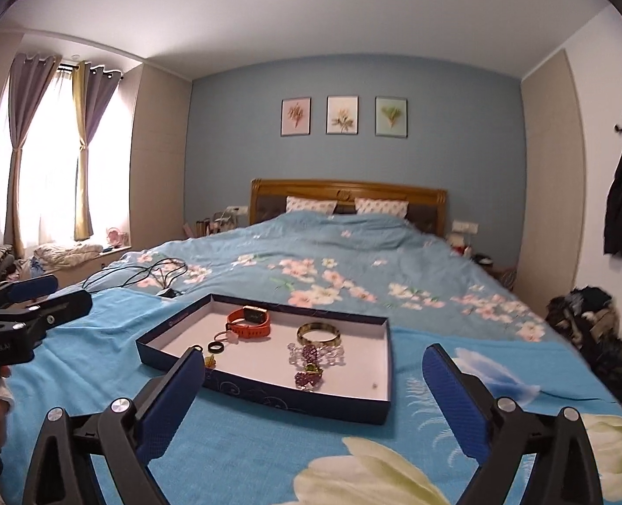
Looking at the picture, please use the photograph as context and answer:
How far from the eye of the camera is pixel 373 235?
1.835m

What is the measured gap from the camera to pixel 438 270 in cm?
113.6

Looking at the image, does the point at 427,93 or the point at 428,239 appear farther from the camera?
the point at 427,93

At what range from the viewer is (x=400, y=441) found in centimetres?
18.7

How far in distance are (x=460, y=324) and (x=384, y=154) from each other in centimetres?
200.3

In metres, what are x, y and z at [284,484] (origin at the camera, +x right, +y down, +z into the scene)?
(-0.020, 0.172, 0.144)

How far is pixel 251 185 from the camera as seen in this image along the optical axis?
8.668 feet

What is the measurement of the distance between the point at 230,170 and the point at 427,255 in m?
2.154

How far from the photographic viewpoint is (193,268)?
104.9 cm

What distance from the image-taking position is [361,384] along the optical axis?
0.896 ft

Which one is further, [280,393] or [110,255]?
[110,255]

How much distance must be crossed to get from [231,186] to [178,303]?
96.79 inches

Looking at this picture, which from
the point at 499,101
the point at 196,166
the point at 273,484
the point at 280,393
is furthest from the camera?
the point at 196,166

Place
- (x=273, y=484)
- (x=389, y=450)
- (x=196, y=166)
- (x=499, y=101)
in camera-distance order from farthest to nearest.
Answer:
1. (x=196, y=166)
2. (x=499, y=101)
3. (x=389, y=450)
4. (x=273, y=484)

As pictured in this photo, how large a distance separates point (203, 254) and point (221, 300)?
2.852 ft

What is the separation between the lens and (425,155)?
2.164 m

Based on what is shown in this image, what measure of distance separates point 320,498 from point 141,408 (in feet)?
0.526

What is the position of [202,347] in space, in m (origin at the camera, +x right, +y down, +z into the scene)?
(-0.143, 0.123, 0.316)

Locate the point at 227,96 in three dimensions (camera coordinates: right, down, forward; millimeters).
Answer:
(-916, -1753, 2529)

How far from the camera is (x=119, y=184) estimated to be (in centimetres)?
208.7

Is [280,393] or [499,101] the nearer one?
[280,393]

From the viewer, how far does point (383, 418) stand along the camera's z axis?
206 mm

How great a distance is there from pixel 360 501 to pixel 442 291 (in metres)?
0.878
